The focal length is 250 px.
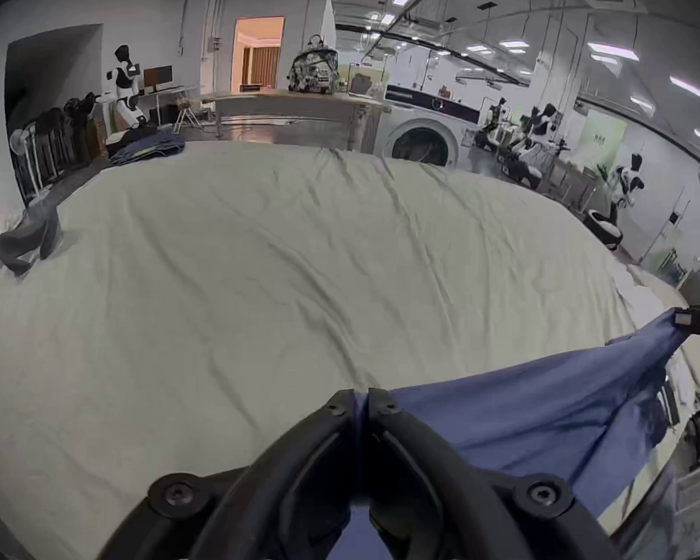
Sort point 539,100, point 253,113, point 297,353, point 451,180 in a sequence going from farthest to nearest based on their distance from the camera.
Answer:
point 539,100
point 253,113
point 451,180
point 297,353

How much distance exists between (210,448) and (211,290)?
187 mm

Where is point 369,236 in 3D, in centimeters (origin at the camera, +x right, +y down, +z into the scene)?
(3.3, -7.4, 42.8)

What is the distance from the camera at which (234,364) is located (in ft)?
0.761

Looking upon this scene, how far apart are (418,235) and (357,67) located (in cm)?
731.0

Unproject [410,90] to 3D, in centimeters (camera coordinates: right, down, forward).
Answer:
(32.0, -101.7, 108.3)

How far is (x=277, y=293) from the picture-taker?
30.5 centimetres

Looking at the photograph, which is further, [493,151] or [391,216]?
[493,151]

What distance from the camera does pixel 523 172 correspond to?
130.76 inches

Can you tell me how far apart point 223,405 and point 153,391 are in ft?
0.259

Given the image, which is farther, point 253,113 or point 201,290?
point 253,113

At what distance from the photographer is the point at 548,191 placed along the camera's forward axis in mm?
3686

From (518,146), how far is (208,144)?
5.079m

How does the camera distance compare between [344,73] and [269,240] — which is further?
[344,73]

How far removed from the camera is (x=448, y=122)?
3.882 feet

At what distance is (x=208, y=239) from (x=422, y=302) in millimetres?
334

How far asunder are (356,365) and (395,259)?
196 millimetres

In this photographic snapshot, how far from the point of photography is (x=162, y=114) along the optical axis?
3162 millimetres

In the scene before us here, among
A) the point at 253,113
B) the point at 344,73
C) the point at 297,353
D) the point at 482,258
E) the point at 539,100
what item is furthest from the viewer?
the point at 344,73

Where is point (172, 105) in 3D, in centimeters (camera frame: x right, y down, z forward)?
(-340.6, -331.0, 326.7)

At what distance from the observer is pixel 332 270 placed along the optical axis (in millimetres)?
353

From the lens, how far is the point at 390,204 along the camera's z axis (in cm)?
53.5

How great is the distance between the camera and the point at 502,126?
4976mm
